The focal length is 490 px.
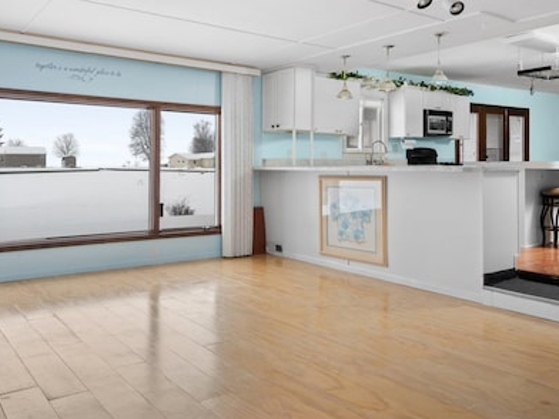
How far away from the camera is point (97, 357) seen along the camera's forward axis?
3215mm

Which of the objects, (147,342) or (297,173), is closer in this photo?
(147,342)

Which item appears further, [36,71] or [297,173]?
[297,173]

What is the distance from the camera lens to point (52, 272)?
5353 millimetres

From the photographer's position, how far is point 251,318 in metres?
4.19

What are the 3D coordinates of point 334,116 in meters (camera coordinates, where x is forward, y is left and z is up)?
(7.39, -0.79, 1.39)

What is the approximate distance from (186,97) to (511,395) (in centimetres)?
483

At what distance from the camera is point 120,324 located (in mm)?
3891

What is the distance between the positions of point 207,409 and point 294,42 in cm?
418

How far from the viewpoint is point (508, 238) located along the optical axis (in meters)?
5.29

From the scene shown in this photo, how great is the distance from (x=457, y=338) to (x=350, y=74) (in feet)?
14.9

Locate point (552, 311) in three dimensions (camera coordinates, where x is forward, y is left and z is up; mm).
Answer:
(4451, -2172, -798)

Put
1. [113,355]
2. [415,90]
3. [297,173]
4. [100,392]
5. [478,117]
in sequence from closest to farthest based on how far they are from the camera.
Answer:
[100,392]
[113,355]
[297,173]
[415,90]
[478,117]

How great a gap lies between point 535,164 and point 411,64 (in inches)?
107

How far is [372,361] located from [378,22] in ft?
10.7

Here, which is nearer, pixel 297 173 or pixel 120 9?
pixel 120 9

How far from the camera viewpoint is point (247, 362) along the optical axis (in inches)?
129

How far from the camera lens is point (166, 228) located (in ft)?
21.1

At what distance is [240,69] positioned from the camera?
6631 millimetres

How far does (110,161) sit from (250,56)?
7.28ft

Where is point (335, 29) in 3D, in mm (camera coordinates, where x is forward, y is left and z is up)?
(5119, -577, 1884)

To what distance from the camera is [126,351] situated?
3345 millimetres

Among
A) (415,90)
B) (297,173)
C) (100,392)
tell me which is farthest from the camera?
(415,90)
